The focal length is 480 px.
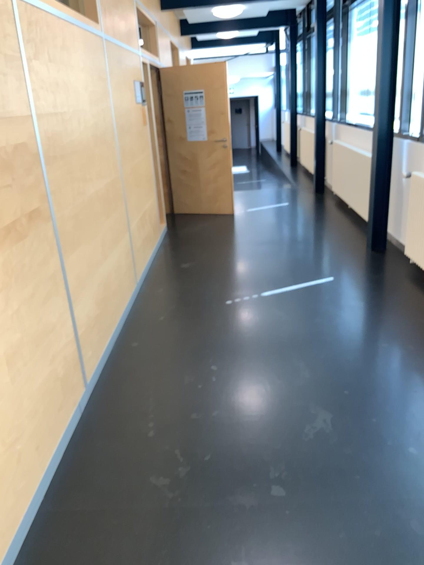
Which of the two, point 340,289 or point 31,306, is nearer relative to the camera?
point 31,306

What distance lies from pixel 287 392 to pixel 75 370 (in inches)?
46.6

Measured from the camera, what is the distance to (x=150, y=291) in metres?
4.26

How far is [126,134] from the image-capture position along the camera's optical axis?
14.1 feet

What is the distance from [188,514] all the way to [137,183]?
3468mm

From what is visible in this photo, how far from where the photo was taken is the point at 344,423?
2.39 m

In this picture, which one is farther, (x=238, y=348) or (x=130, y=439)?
(x=238, y=348)

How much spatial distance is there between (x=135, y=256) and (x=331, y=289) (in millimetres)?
1813

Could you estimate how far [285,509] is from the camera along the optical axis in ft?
6.29

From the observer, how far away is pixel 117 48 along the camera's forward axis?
4.03 meters

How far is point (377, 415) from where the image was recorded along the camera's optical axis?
2441 millimetres

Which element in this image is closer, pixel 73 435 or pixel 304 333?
pixel 73 435

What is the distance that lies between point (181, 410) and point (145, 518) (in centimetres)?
71

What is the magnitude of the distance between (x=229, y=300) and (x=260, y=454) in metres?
1.87

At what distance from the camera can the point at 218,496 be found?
2006 mm

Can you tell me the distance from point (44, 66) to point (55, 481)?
1977 millimetres

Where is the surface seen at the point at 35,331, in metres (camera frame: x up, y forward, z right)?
(-0.24, 2.09, -0.77)

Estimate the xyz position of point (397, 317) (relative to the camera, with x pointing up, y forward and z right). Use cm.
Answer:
(-31, 350, 137)

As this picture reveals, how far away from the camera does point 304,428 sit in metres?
2.38

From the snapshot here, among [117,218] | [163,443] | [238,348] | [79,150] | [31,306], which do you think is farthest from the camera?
[117,218]

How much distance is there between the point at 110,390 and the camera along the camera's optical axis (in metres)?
2.82

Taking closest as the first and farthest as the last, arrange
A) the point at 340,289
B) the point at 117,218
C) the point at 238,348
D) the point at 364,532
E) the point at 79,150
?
the point at 364,532
the point at 79,150
the point at 238,348
the point at 117,218
the point at 340,289

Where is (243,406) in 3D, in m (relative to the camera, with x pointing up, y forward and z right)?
(-0.71, 2.59, 0.17)
